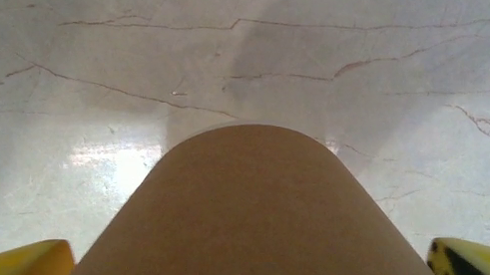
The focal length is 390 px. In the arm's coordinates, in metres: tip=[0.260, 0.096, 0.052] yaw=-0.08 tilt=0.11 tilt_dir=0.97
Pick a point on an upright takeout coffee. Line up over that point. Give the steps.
Upright takeout coffee: pixel (248, 220)
Spot straight below the gripper: (242, 170)
Offset right in the picture: about -0.002 m
Offset up in the picture: about 0.024 m, ignoring height (the point only appears below the landing spot because of the viewpoint)
Picture right, in the arm's axes = (cos(yaw), sin(yaw)) = (cos(-0.08), sin(-0.08)) = (0.997, -0.080)
Picture up, in the arm's axes = (-sin(yaw), cos(yaw)) = (0.080, 0.997)
Move = offset right * picture right + offset up * picture up = -0.002 * (0.997, -0.080) + 0.024 * (0.080, 0.997) = (0.000, 0.024) m
New position = tip + move = (0.260, 0.096) + (0.000, 0.024) = (0.260, 0.120) m
Distance to move = sqrt(0.000^2 + 0.024^2) = 0.024 m
Lined up before the move (within 0.02 m)? 0.024 >= 0.02, so no
